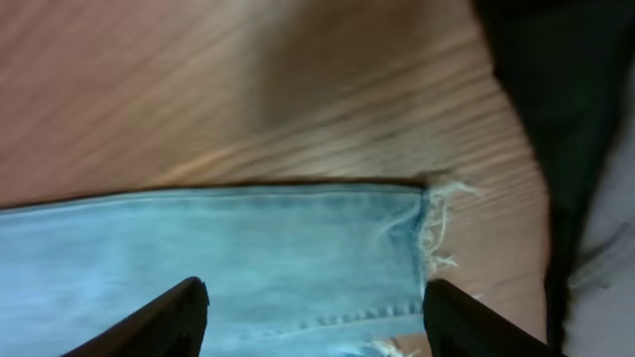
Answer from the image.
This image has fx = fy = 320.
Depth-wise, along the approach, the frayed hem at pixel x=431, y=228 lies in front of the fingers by 3.8 inches.
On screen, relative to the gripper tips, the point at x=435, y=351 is lower.
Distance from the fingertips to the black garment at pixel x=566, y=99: 4.8 inches.
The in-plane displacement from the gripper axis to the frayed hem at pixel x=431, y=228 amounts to 2.8 inches to the right and 1.6 inches down.
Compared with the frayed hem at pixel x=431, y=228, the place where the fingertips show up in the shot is lower.
